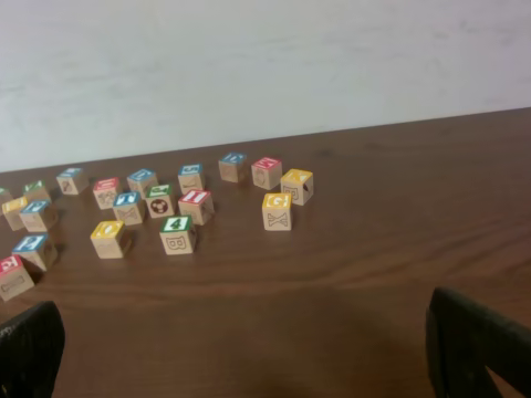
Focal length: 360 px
Prompt: remaining fingertip advance to the yellow block at pixel (108, 228) in m?
Response: approx. 0.272 m

Prompt: In this image, is the cube at pixel (278, 200) less than 0.1 m from the tips of the fingers?
Response: no

Prompt: Test item: indicate whether the yellow block at pixel (108, 228) is located left or right of the gripper.
Response: left

